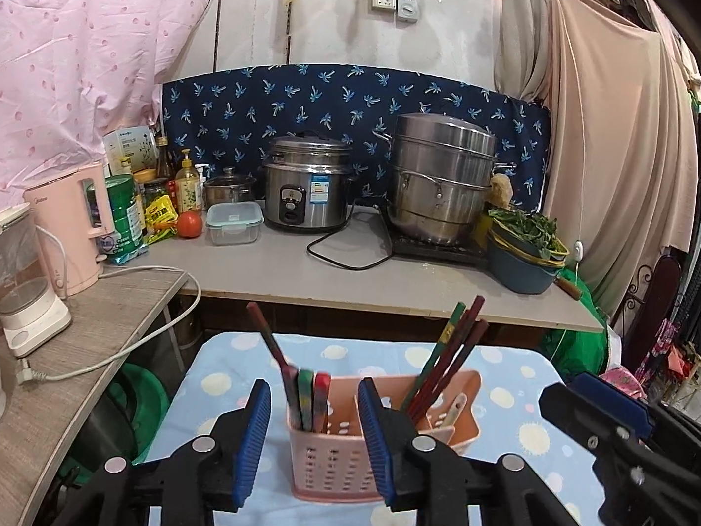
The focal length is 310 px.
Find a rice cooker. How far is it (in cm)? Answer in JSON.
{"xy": [308, 188], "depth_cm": 74.4}
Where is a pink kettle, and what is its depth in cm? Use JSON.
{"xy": [70, 233], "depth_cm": 44.2}
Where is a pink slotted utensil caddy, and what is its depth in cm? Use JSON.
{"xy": [337, 468], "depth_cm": 24.7}
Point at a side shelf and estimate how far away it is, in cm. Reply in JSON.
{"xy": [65, 372], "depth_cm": 32.3}
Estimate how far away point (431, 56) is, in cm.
78.2
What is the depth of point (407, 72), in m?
0.749
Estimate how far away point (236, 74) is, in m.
0.799
